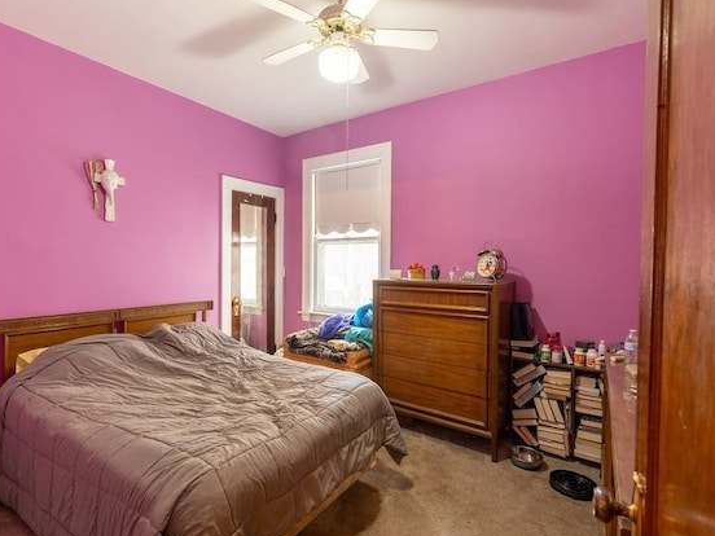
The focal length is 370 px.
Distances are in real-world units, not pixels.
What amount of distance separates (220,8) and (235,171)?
1701mm

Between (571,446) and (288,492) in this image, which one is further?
(571,446)

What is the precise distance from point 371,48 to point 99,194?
221 centimetres

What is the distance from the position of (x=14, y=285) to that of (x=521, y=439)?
3.59 meters

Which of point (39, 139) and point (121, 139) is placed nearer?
point (39, 139)

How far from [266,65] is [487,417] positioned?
297 centimetres

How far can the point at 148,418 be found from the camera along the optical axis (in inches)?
65.2

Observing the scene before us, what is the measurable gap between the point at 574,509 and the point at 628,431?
1312 millimetres

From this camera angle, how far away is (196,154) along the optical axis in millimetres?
3297

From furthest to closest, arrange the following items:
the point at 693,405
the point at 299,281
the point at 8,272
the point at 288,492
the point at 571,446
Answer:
the point at 299,281 > the point at 571,446 > the point at 8,272 > the point at 288,492 > the point at 693,405

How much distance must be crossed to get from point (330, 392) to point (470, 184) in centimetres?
207

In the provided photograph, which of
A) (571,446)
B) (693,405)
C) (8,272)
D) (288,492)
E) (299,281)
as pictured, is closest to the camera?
(693,405)

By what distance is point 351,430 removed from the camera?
6.27 feet

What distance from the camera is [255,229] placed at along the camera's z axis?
3903mm

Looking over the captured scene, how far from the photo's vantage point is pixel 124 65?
8.77ft

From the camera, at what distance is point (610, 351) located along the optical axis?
8.09 feet

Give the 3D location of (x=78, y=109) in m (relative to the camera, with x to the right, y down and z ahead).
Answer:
(-1.97, -1.11, 2.51)

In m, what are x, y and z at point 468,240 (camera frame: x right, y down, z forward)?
(0.91, -0.23, 3.15)

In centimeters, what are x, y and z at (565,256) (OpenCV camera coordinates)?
(150, -8, 278)

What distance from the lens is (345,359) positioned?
3.01 metres

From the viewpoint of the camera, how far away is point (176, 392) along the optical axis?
6.63 feet

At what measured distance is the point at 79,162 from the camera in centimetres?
252
